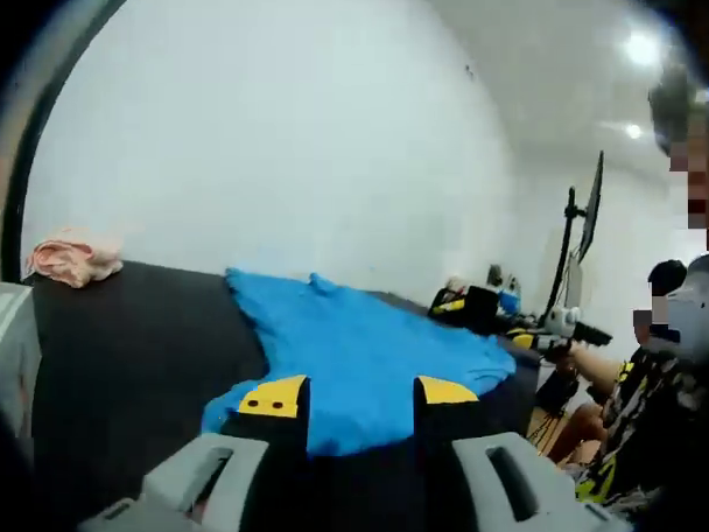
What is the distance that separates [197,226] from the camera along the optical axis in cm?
51.1

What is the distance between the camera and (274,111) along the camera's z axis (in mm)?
552

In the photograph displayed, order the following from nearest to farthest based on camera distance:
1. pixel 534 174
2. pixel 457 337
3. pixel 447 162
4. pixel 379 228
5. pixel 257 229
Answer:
pixel 457 337
pixel 257 229
pixel 379 228
pixel 447 162
pixel 534 174

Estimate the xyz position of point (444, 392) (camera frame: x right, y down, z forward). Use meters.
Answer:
(0.037, 0.051, 0.086)

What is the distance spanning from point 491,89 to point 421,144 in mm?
1402

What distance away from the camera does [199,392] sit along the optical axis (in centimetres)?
16.7

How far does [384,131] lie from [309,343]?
811mm

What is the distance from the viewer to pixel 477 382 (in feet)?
1.096

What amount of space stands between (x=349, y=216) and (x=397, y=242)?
11.73 inches

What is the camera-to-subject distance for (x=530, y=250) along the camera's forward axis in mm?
2057

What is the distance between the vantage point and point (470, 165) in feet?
4.536

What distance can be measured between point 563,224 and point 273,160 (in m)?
2.643

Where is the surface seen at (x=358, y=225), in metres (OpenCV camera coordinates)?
(0.014, -0.143, 0.870)

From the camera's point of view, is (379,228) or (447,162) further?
(447,162)

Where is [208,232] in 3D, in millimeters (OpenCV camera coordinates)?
(-363, -84, 533)

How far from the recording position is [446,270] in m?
1.436

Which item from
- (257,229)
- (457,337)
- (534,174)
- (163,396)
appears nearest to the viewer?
(163,396)

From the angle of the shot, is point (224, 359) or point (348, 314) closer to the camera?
point (224, 359)

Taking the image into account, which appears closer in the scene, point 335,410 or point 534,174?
point 335,410

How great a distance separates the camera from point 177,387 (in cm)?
15.7

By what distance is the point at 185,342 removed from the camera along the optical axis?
0.232 m

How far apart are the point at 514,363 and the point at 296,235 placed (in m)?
0.687

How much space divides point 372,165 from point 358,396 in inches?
30.93
